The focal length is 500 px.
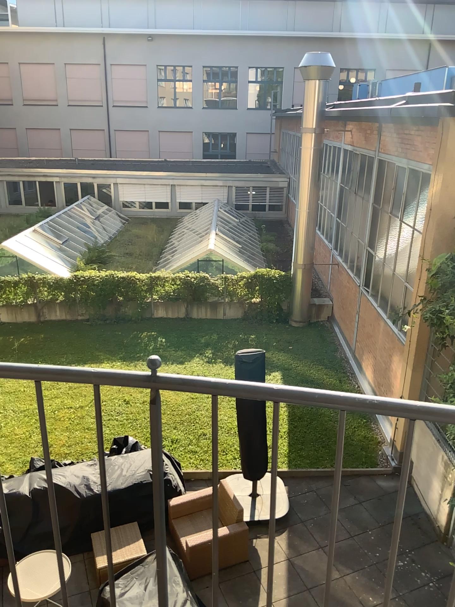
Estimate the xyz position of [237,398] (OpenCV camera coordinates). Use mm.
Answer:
(17, 194, 1013)

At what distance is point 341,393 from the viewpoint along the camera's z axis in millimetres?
955

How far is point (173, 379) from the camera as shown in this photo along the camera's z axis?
102 cm

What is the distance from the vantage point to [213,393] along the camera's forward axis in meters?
1.04

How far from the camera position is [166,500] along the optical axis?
1.14m

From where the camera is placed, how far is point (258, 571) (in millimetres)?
1130

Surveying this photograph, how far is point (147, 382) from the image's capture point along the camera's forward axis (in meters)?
1.02

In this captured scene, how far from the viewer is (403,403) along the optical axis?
930 mm

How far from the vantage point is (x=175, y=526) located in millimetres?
1151

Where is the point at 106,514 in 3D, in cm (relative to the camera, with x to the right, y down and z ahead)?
(-28, 49, 115)

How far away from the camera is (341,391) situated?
1.61m

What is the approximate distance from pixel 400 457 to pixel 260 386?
1.02 feet

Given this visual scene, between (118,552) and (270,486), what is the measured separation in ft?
1.36

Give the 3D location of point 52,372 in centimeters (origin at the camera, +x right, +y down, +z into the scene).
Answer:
(-37, 15, 104)
